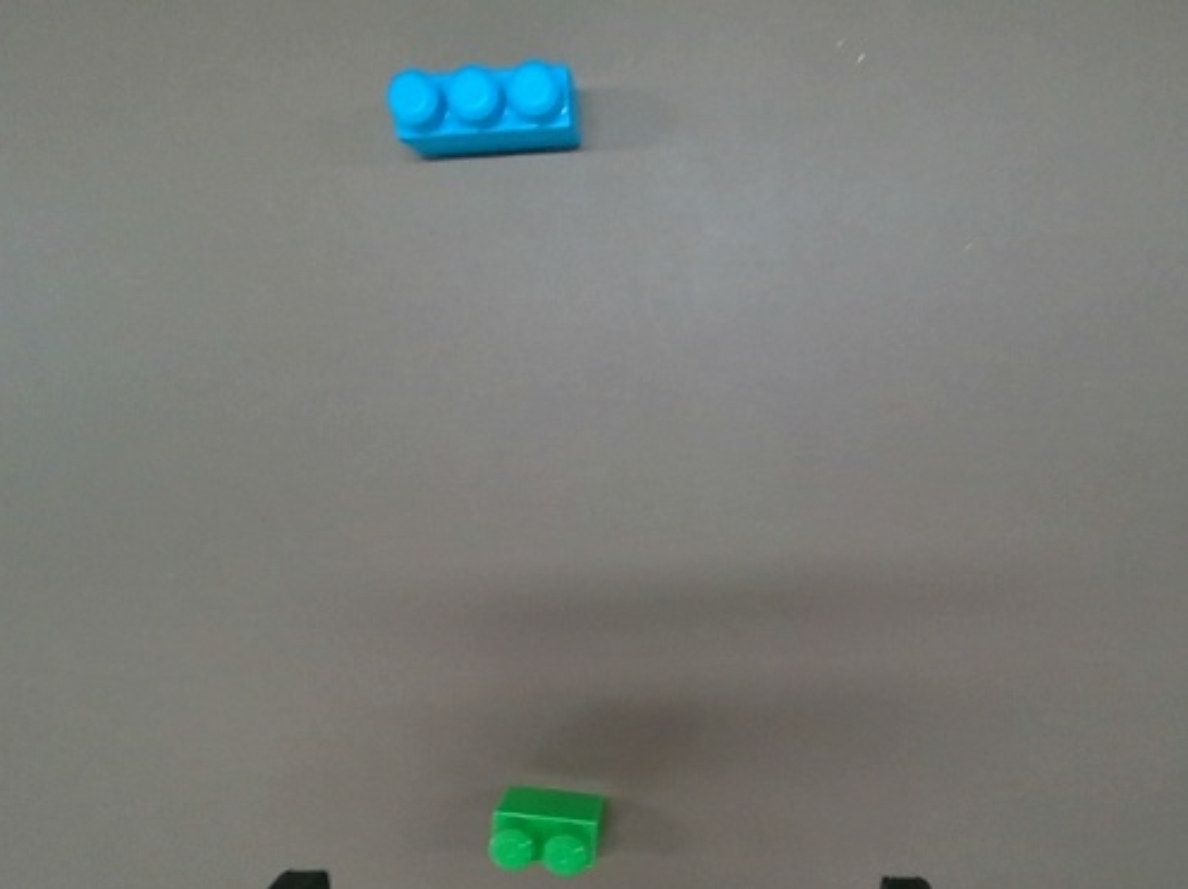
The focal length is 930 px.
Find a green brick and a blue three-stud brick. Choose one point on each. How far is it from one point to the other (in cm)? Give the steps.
Green brick: at (550, 828), depth ≈ 55.5 cm
Blue three-stud brick: at (476, 111), depth ≈ 48.3 cm
Gap in the image plane ≈ 39.8 cm
Depth gap = 55.5 - 48.3 = 7.2 cm
Total distance = √(gap in the image plane² + depth gap²) = √(39.8² + 7.2²) = 40.4 cm
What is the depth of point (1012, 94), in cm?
50.5
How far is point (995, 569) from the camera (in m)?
0.552
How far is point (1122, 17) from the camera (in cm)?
49.6
